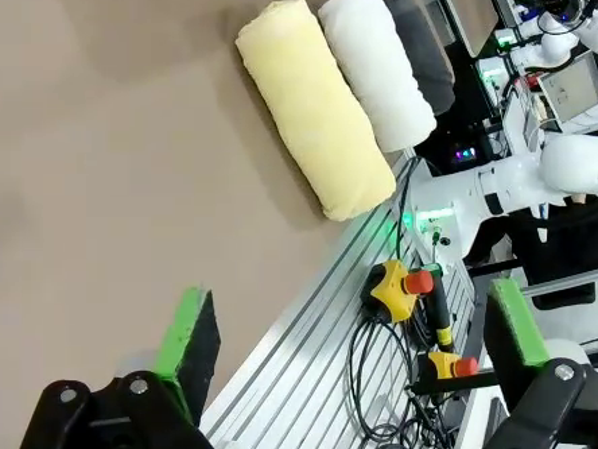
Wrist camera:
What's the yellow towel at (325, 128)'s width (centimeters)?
~7.4 centimeters.
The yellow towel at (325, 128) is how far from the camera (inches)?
~17.4 inches.
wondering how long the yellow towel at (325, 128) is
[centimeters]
~20.7 centimeters.
